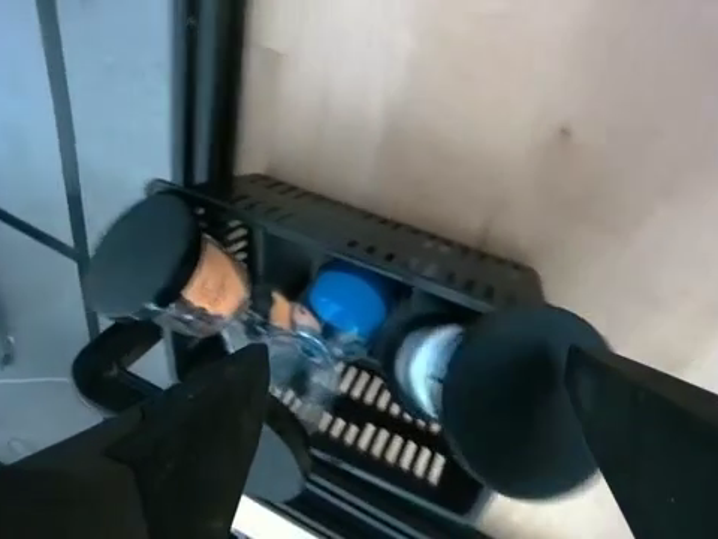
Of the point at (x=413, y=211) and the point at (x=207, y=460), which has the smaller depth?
The point at (x=207, y=460).
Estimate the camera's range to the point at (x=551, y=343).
Around 111 millimeters.
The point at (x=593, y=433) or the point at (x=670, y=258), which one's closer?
The point at (x=593, y=433).
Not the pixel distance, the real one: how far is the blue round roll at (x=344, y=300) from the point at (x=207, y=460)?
Around 104 millimeters.
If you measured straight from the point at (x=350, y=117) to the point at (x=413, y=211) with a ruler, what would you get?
Around 44 millimeters.
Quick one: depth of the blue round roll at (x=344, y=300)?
Around 177 millimeters.
